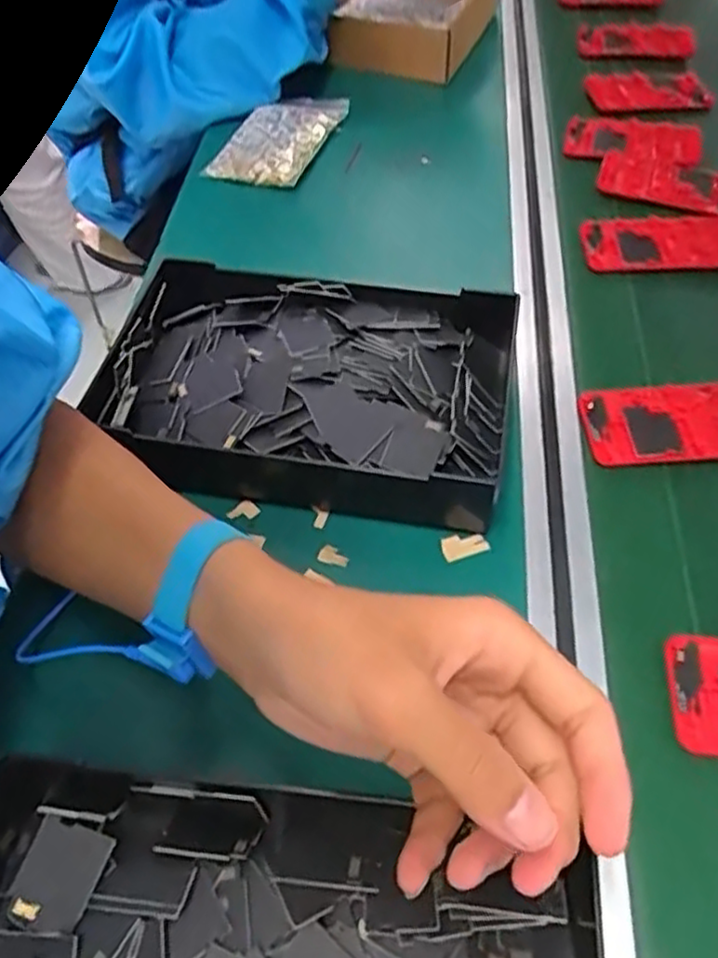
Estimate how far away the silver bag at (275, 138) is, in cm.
69.0
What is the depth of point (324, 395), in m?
0.44
